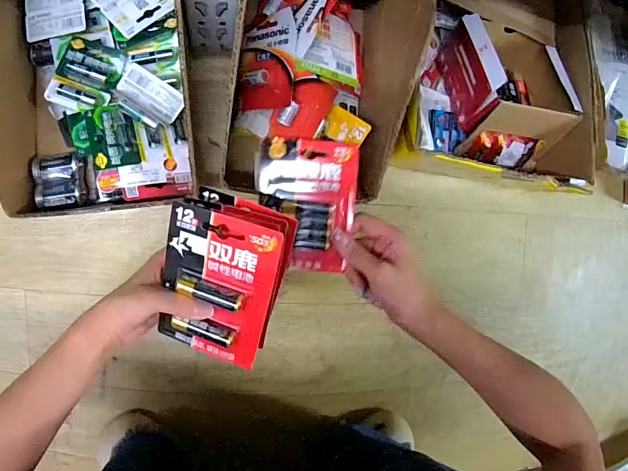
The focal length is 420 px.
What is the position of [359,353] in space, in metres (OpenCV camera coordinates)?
(0.064, 0.156, 0.537)

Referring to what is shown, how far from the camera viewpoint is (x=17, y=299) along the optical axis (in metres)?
0.43

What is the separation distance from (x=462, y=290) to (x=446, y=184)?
0.15 meters

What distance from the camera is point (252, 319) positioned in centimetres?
29.3

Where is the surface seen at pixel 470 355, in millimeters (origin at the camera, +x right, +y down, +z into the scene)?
(139, 102, 333)

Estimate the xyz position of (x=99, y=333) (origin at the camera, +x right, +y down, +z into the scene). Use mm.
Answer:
(-166, 80, 289)

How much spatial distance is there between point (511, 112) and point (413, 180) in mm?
160

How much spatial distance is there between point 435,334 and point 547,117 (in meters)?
0.33

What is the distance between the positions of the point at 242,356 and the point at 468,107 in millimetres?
380

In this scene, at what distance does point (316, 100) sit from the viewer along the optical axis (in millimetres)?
416

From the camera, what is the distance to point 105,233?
0.46 m

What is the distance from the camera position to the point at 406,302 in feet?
1.14

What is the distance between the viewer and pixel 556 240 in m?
0.61

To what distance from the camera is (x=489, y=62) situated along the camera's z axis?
40.6 cm

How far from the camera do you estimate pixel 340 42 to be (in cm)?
44.3

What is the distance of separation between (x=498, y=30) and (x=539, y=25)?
86 mm

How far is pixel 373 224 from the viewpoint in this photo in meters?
0.37
